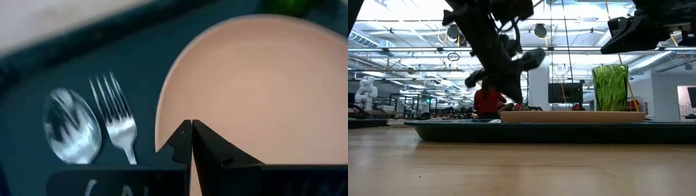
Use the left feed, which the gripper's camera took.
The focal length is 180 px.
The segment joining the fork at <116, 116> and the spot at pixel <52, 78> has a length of 7.6 centimeters.
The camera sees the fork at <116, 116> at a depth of 16.5 centimeters.
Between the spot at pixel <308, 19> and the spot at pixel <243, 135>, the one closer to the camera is the spot at pixel <243, 135>.
